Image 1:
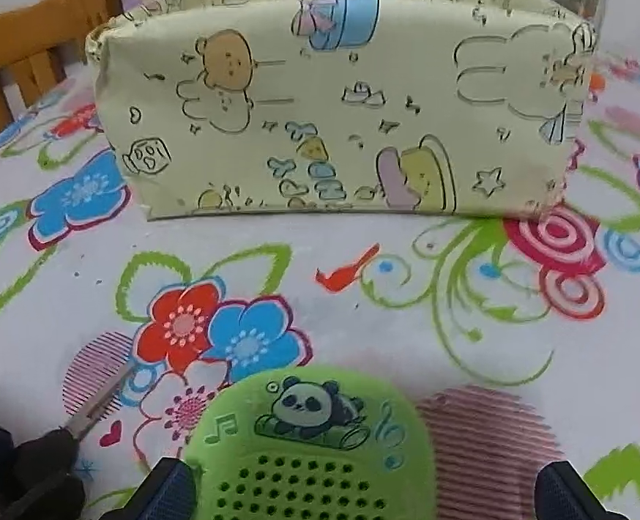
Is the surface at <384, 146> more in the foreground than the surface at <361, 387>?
no

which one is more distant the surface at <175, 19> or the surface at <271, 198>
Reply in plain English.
The surface at <271, 198> is farther.

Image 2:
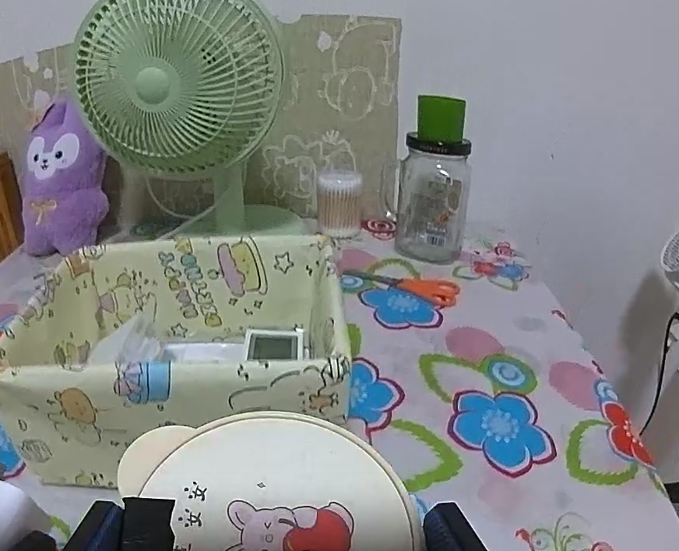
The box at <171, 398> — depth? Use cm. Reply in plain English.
About 20.8 cm.

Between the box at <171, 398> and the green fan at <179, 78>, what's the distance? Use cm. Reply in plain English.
Around 29.3 cm, point to point.

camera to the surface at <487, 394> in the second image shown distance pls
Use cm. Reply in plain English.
It's 34.6 cm away.

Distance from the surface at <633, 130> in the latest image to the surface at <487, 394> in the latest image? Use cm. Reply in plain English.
Best guess: 53.7 cm.

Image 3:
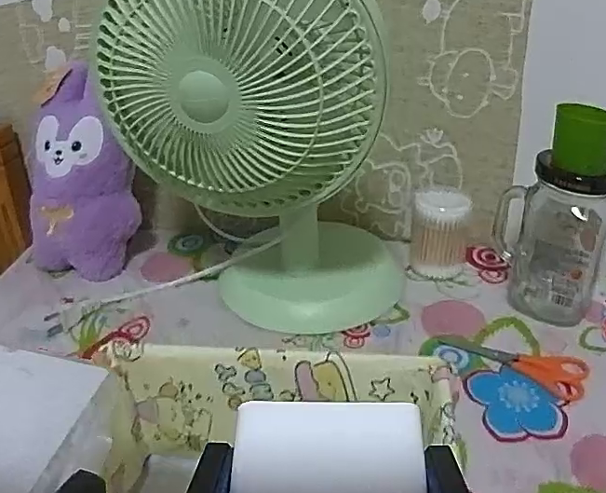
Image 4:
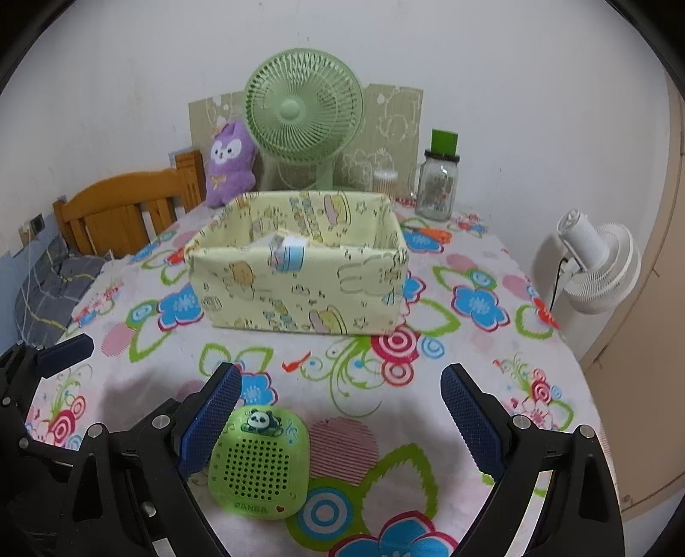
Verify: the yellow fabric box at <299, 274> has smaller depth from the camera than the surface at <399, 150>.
yes

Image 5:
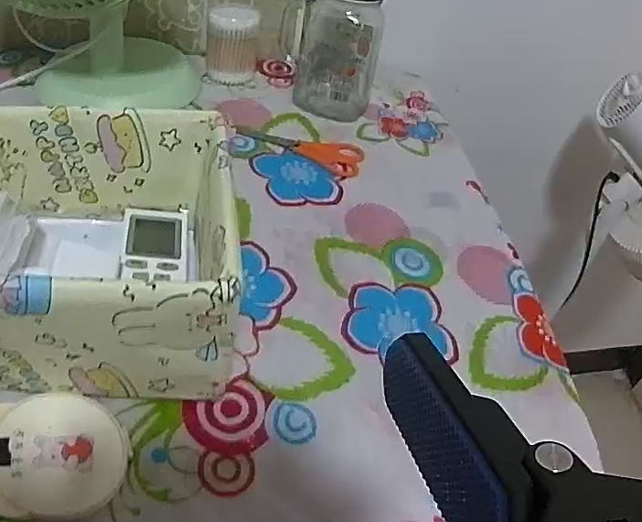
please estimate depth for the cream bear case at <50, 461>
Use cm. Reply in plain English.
24.8 cm or so.

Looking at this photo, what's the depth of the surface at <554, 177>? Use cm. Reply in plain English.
Around 85.4 cm.

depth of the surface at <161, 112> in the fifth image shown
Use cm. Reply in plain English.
About 33.4 cm.

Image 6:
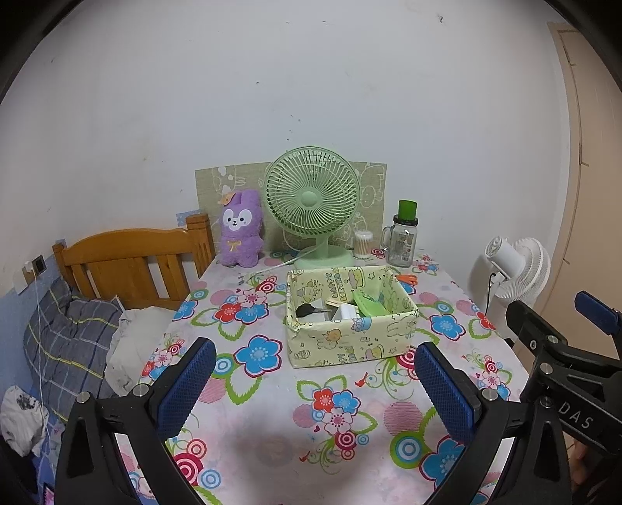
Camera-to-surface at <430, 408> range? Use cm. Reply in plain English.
It's roughly 27.8 cm from the lens.

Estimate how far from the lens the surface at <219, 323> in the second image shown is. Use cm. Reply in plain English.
Estimated at 36.0 cm.

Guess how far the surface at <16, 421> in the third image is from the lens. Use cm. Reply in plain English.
Maybe 14.0 cm.

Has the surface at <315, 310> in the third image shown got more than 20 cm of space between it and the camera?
yes

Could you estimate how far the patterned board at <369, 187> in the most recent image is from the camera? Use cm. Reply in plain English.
Depth: 69.5 cm.

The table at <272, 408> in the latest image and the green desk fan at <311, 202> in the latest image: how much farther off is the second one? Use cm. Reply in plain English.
The green desk fan at <311, 202> in the latest image sits 19.7 cm further back.

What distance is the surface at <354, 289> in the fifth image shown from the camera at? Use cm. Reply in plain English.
Close to 39.2 cm.

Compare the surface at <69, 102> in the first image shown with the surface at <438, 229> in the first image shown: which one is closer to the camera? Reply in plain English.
Looks like the surface at <438, 229> in the first image shown.

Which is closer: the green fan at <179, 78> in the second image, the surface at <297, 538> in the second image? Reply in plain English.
The surface at <297, 538> in the second image is the nearer one.

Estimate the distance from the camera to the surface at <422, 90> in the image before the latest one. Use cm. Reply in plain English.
Estimated at 64.9 cm.

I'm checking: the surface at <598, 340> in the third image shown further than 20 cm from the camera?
yes

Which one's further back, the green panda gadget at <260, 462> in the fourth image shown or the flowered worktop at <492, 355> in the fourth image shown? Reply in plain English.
The flowered worktop, I'd say.

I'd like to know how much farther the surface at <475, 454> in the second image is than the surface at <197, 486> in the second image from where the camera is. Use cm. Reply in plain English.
The surface at <475, 454> in the second image is 18.6 cm farther back.

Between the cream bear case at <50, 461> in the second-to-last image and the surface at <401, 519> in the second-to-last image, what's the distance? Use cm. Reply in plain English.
It's about 18.3 cm.

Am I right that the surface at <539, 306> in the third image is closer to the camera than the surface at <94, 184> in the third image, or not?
yes

